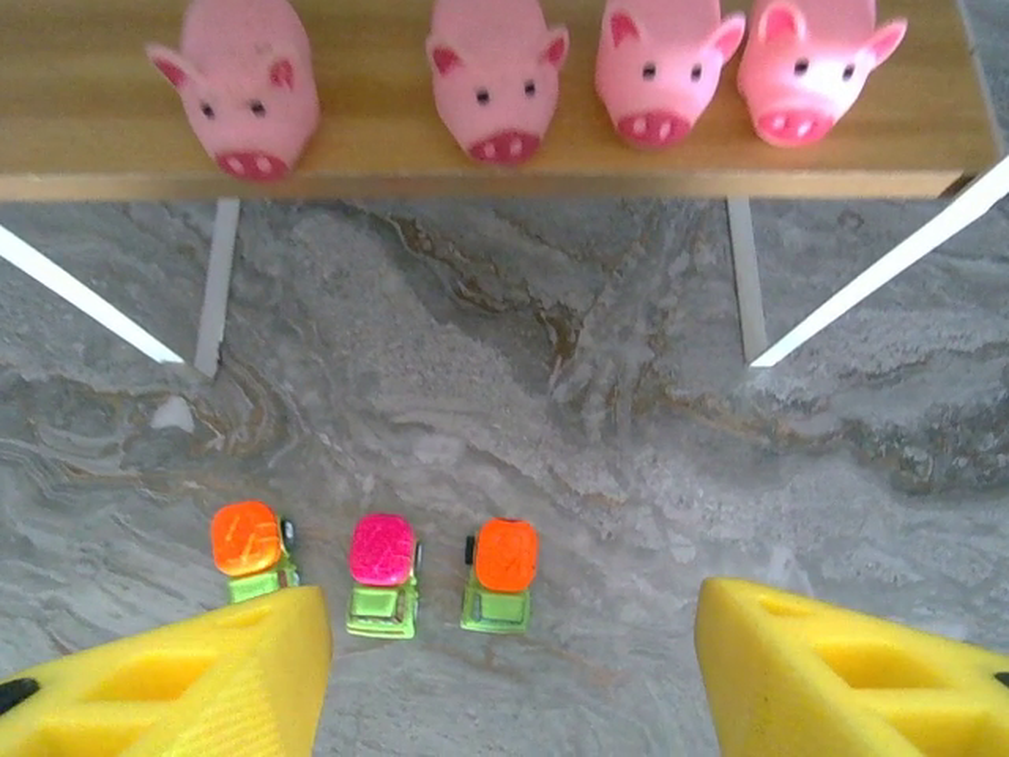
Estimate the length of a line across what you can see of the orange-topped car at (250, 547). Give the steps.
Real size ≈ 3.7 cm
Endpoints: (215, 558), (294, 535)
Size in the image = √((294 - 215)² + (558 - 535)²) = 82 px
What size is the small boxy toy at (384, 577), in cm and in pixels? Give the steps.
Real size ≈ 5.4 cm
Endpoints: (383, 638), (386, 515)
Size in the image = √((386 - 383)² + (638 - 515)²) = 123 px
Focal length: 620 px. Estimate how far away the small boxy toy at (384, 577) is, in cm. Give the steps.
Distance = focal length · real size / size in the image = 620 · 5.4 / 123 = 27.2 cm
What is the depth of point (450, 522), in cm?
29.2
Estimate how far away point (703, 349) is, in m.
0.32
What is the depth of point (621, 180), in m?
0.16
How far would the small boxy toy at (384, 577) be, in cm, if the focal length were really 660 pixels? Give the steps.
Distance = focal length · real size / size in the image = 660 · 5.4 / 123 = 29.0 cm
